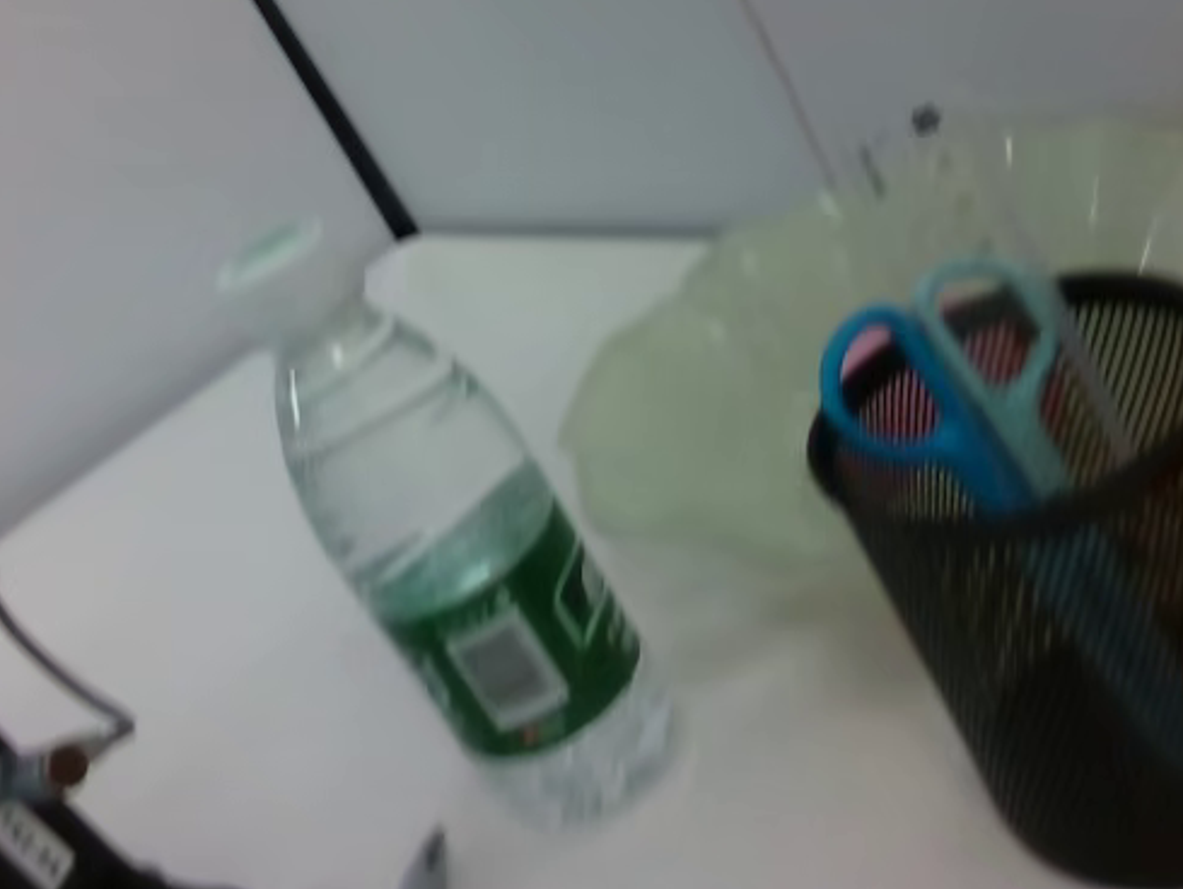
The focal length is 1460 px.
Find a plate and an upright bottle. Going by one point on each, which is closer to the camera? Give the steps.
Plate: pixel (747, 358), depth ≈ 52.2 cm
Upright bottle: pixel (462, 585), depth ≈ 36.3 cm
Comparison: 36.3 < 52.2
Closer: upright bottle
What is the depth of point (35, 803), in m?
0.321
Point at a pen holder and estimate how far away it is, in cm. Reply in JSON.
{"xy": [1061, 576], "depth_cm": 26.8}
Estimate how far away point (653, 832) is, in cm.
38.5
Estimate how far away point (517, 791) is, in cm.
39.8
